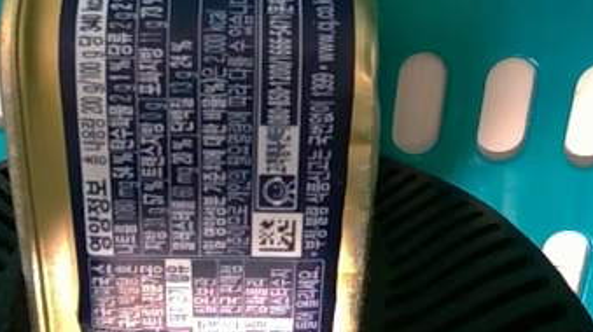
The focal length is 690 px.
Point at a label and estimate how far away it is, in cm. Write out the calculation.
Location: (207, 74)
Endpoints: (76, 222), (340, 222)
Size in pixels = 340 − 76 = 264 px
Real size ≈ 3.6 cm
Depth = focal length × real size / size in pixels = 690 × 3.6 / 264 = 9.4 cm
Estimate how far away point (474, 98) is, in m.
0.136
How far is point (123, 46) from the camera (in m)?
0.087
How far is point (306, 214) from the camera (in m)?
0.094
